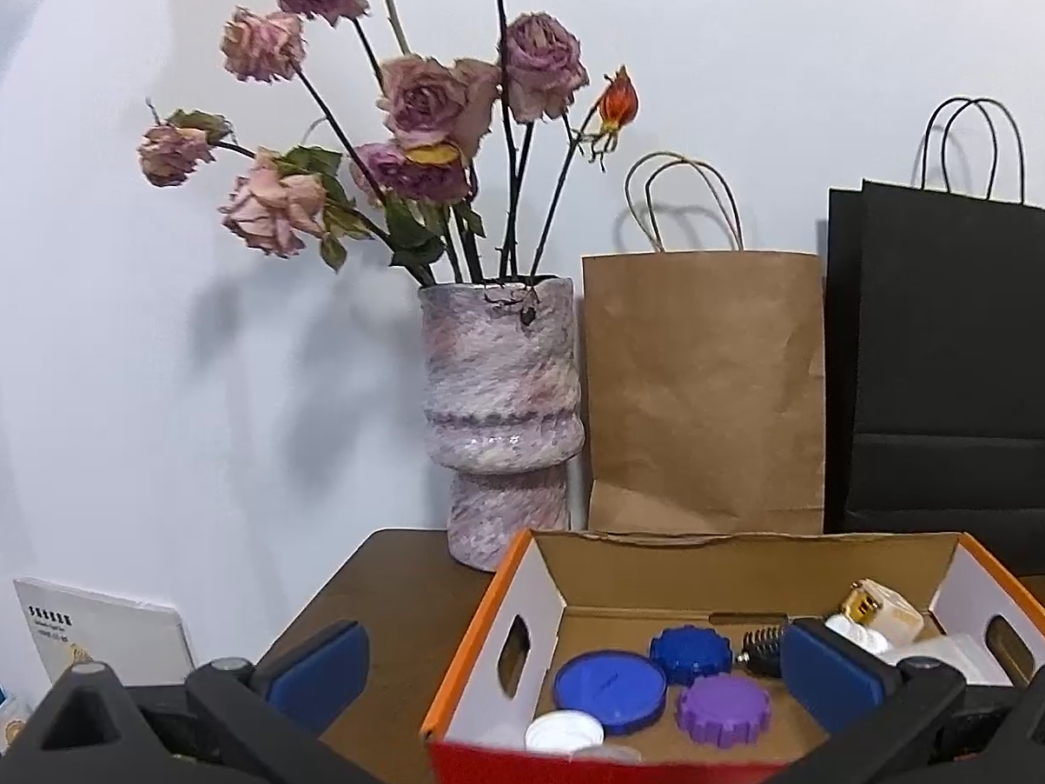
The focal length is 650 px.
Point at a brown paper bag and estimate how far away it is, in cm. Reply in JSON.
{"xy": [704, 387], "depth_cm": 52.7}
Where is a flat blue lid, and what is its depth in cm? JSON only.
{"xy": [611, 689], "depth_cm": 36.6}
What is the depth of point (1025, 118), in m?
0.471
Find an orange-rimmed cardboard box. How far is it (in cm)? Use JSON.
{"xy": [493, 622], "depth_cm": 34.7}
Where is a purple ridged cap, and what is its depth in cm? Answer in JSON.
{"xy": [724, 710], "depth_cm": 33.5}
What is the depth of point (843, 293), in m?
0.490
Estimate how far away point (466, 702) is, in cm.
28.6
